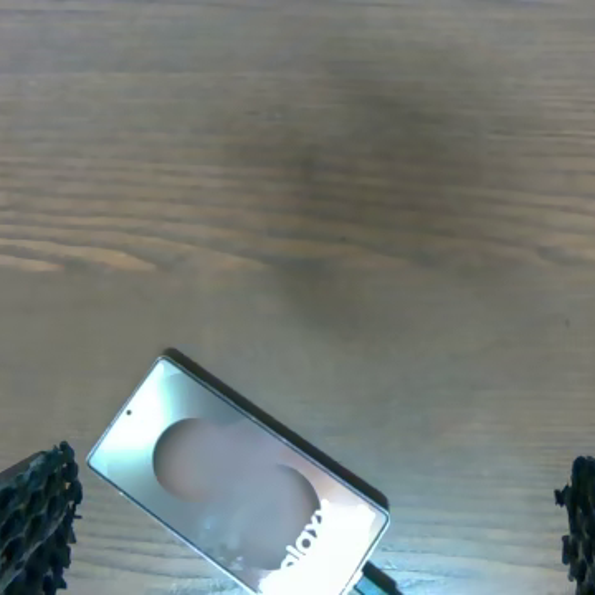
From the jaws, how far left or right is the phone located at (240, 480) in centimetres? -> left 5.2 centimeters
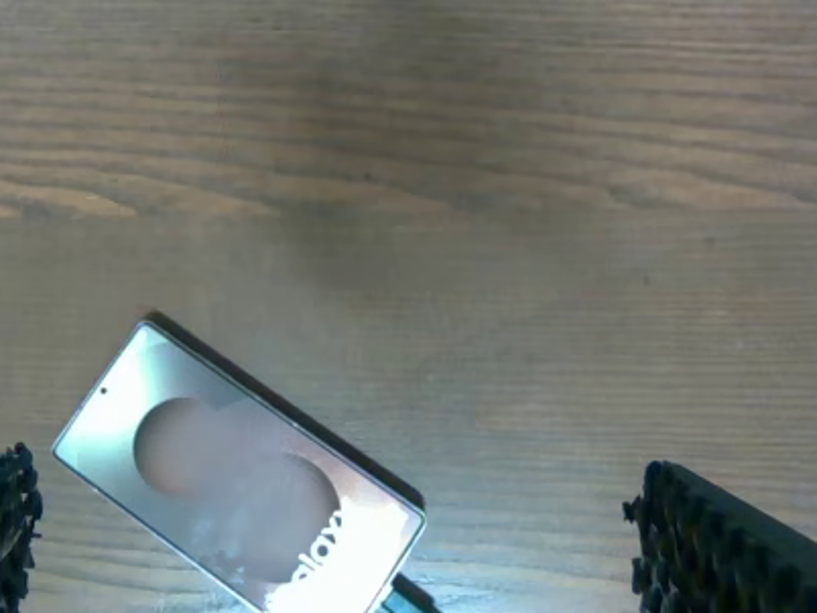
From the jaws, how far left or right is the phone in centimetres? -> left 5.2 centimeters
